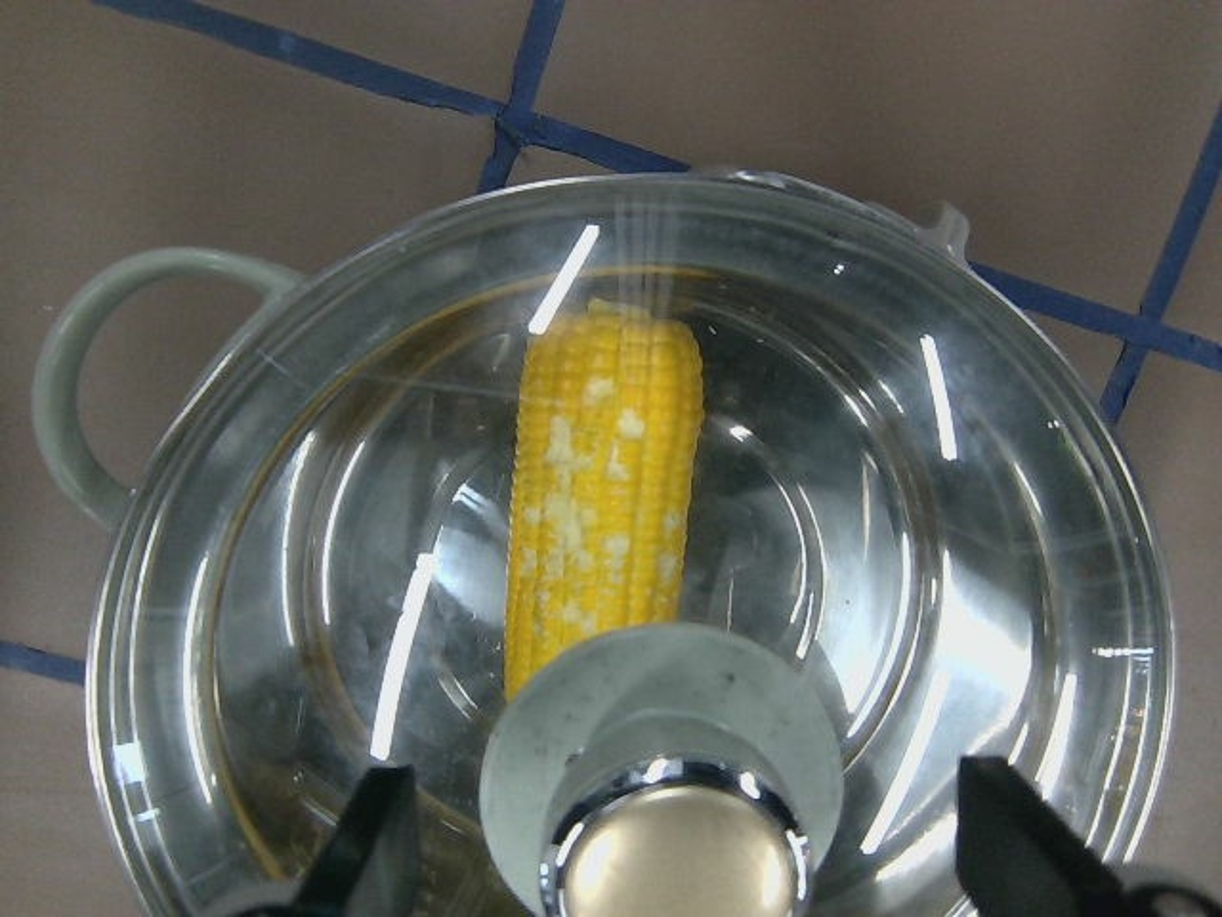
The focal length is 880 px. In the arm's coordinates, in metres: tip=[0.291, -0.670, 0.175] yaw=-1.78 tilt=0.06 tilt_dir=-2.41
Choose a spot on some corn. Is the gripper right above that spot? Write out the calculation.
Corn: at (608, 409)
Spot straight below the gripper: (682, 784)
Error right in the image ≈ -0.010 m
Error up in the image ≈ 0.062 m
Image right, in the arm's axes = (cos(yaw), sin(yaw)) = (cos(-1.78), sin(-1.78)) = (-0.208, -0.978)
Image up, in the arm's axes = (-sin(yaw), cos(yaw)) = (0.978, -0.208)
Move = error right × image right + error up × image up = -0.010 × (-0.208, -0.978) + 0.062 × (0.978, -0.208) = (0.063, -0.003) m
Goal = tip + move = (0.291, -0.670) + (0.063, -0.003) = (0.354, -0.673) m
Distance to move = √(0.063² + (-0.003)²) = 0.063 m
Lined up (within 0.02 m)? 0.063 ≥ 0.02, so no
